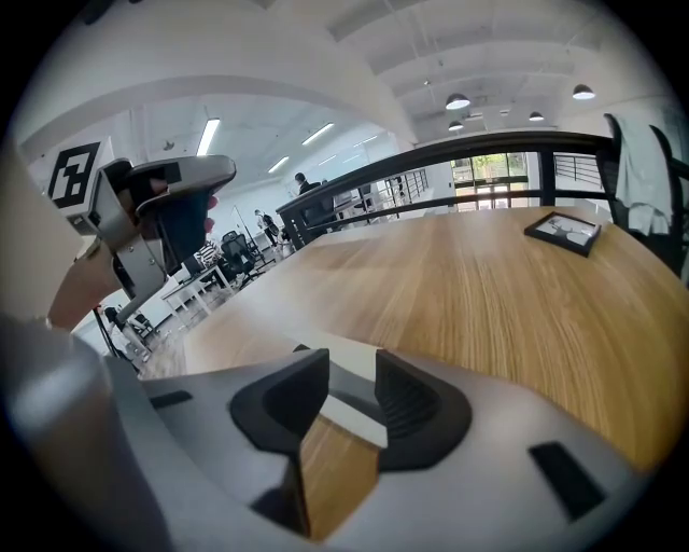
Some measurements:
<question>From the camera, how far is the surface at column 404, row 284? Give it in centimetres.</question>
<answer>Somewhere near 28.6cm.</answer>
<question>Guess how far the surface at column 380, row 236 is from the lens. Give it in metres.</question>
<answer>Approximately 0.572m.</answer>
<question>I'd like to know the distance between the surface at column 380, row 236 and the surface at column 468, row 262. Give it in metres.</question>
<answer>Somewhere around 0.341m.</answer>
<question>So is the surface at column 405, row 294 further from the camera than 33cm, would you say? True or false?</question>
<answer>false</answer>
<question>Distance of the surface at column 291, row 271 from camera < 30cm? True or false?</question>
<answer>false</answer>
